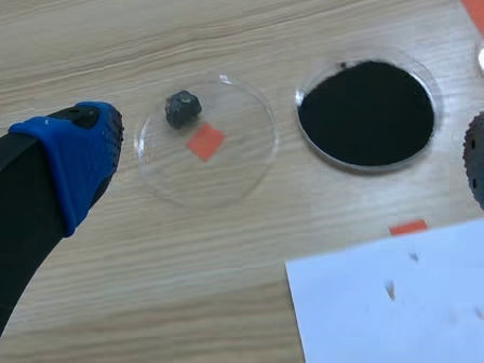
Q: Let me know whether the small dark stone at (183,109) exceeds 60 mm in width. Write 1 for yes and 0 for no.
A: 0
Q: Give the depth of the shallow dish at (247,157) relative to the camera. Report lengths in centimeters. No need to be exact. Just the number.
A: 27
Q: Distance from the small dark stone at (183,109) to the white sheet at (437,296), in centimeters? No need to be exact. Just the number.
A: 18
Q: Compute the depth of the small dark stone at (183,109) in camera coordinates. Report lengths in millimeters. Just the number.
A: 280
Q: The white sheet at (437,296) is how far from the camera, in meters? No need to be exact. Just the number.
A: 0.22
